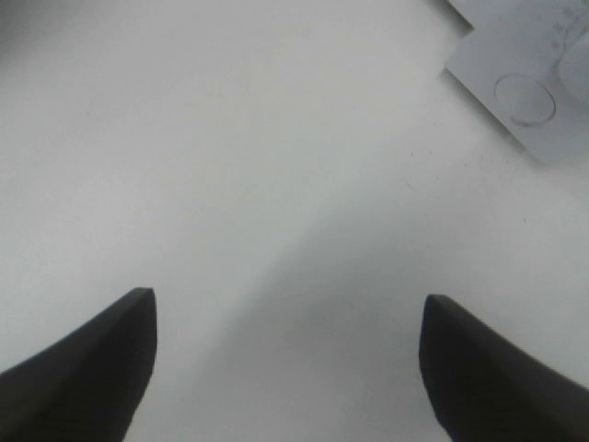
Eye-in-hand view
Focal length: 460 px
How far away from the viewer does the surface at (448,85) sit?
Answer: 30 centimeters
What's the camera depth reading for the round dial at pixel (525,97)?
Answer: 26 centimeters
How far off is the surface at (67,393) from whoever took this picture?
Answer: 7 centimeters
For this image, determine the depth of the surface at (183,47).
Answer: 28 centimeters
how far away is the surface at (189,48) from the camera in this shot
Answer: 28 centimeters
